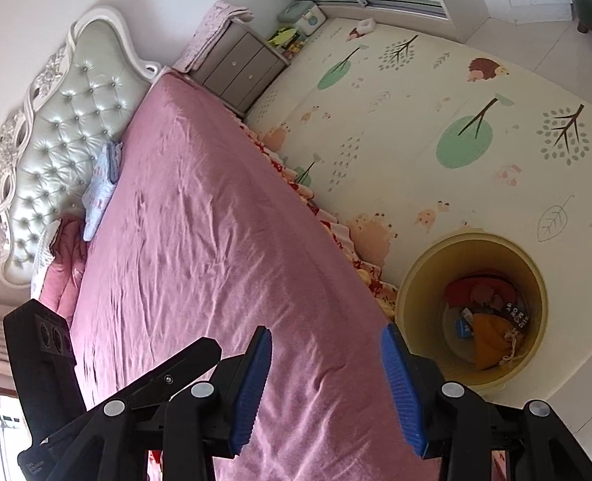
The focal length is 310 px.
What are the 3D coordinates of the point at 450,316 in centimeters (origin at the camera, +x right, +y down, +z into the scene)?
(37.6, 18.5, 66.2)

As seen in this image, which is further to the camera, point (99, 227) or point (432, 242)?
point (99, 227)

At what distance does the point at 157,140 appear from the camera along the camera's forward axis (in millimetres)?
1021

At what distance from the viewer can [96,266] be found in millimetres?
1223

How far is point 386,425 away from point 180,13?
82.53 inches

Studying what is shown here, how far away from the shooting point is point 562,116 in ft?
1.91

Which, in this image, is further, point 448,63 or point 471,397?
point 448,63

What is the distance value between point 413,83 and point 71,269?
200.2 cm

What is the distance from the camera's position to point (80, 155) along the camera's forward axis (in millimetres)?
1517

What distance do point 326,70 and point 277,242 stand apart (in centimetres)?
121.9

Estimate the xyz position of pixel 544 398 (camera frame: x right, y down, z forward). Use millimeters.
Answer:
(579, 370, 462)

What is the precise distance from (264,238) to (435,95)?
84.4 cm

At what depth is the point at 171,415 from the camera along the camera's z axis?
2.79 inches

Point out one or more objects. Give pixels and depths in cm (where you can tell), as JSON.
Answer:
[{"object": "small cushion", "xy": [101, 191], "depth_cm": 137.2}, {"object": "tufted headboard", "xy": [64, 141]}, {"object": "pink bed", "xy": [207, 240], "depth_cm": 54.8}, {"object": "yellow round bin", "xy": [540, 280], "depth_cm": 37.1}]

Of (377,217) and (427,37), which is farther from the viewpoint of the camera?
(427,37)

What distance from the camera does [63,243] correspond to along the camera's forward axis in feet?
4.82

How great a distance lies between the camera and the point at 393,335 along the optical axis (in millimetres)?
108

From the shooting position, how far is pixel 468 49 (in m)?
0.85
